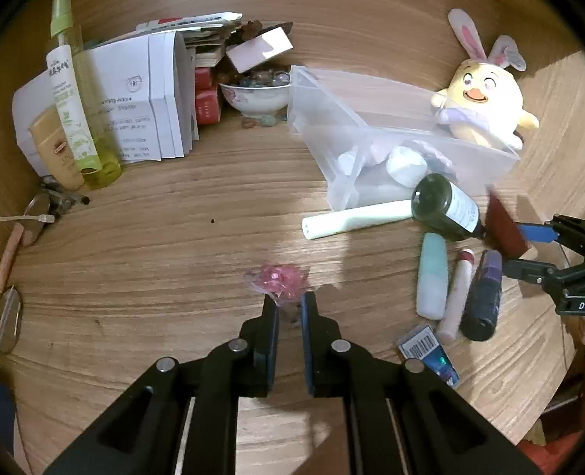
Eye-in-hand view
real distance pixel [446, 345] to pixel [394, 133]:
142 mm
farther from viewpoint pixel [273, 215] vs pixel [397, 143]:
pixel [273, 215]
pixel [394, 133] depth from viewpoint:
126 mm
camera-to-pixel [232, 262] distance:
152 mm
